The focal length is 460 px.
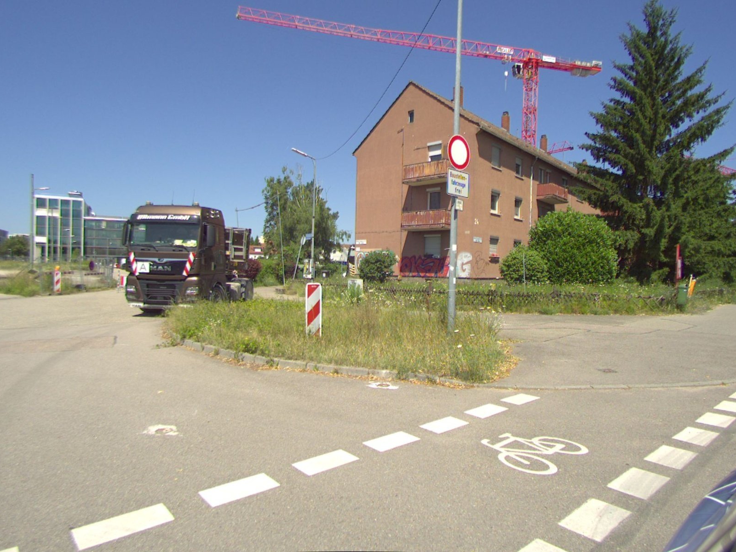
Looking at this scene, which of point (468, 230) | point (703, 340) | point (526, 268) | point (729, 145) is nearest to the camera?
point (703, 340)

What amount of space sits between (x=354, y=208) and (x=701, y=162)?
21.6 metres

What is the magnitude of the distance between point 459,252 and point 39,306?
20.2 m

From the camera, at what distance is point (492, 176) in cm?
2803

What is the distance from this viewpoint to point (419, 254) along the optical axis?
28.4m

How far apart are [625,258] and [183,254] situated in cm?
2770

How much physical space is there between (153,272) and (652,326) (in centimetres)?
1358

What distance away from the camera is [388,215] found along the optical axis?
29944mm

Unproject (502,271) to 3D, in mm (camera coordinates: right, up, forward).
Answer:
(6913, 223, 23823)

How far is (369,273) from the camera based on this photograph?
2428cm

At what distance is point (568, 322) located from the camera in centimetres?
1240

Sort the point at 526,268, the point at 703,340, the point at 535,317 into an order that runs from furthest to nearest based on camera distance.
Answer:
the point at 526,268 → the point at 535,317 → the point at 703,340

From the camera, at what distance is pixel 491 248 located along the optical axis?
28461 millimetres

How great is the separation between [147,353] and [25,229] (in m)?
43.1

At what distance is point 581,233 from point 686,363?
20367 mm

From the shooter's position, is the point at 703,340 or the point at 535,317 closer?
the point at 703,340

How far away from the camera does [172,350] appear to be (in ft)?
27.1

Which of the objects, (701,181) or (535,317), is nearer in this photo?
(535,317)

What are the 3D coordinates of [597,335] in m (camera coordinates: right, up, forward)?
(4.80, -1.20, 9.76)

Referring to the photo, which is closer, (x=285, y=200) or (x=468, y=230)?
(x=468, y=230)

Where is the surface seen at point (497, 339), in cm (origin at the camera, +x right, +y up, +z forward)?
(245, -115, 873)

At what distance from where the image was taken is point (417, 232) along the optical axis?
2849 centimetres

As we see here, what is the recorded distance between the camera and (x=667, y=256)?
2727cm
